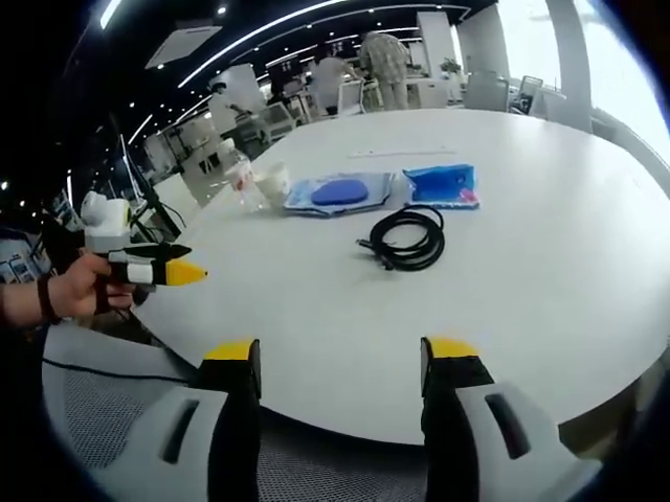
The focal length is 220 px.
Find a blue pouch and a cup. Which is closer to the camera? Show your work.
Blue pouch: at (443, 187), depth: about 33.2 cm
Cup: at (273, 182), depth: about 39.3 cm
Comparison: 33.2 < 39.3
Closer: blue pouch
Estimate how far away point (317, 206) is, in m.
0.400
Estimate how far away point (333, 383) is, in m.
0.184
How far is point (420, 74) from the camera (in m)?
3.013
